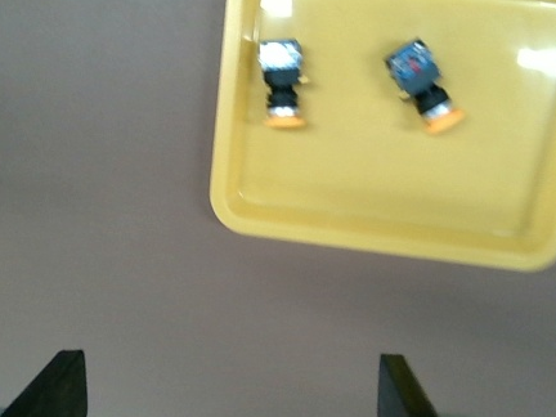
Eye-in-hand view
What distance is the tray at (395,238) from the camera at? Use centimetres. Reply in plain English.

The tray at (395,238) is at a depth of 47.8 centimeters.

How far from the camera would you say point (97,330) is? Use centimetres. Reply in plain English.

Point (97,330) sits 54.3 centimeters from the camera.

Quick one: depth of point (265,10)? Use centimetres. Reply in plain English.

Relative to the camera, point (265,10) sits at a depth of 44.7 centimeters.

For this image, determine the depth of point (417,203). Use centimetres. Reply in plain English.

Looking through the camera, point (417,203) is about 48.7 centimeters away.

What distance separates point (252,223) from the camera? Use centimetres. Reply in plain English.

The depth at point (252,223) is 47.8 centimeters.

